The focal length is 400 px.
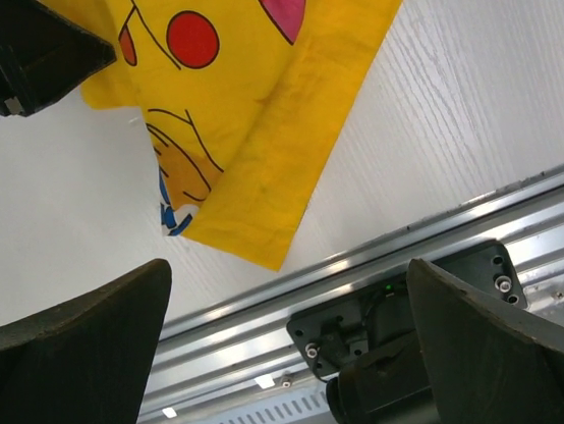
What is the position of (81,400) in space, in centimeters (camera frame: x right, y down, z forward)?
(-4.4, 4.1, 8.8)

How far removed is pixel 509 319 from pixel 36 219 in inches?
15.31

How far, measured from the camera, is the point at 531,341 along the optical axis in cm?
7.2

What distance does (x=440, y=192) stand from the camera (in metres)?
0.309

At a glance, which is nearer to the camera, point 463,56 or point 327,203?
point 463,56

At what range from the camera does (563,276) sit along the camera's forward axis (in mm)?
318

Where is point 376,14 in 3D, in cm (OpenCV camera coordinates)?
(6.4, -13.4, 26.6)

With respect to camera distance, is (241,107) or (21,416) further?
(241,107)

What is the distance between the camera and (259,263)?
1.156ft

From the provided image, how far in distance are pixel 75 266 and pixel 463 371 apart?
368 mm

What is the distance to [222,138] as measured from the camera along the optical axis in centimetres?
28.8

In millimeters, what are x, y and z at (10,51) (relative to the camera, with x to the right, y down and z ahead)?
(-144, -85, 215)

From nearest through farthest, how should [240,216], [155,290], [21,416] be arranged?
[21,416], [155,290], [240,216]

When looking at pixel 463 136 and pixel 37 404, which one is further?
pixel 463 136

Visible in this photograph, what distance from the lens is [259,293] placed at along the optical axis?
14.44 inches

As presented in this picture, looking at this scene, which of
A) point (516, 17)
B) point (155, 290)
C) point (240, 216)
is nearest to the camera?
point (155, 290)

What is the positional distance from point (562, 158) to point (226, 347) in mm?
332

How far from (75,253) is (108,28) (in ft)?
0.658

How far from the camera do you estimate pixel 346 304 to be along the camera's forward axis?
1.154 feet

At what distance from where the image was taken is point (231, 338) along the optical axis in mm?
390

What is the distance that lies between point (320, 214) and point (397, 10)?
0.160m

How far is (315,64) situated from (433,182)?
0.128 meters

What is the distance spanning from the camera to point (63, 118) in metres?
0.324
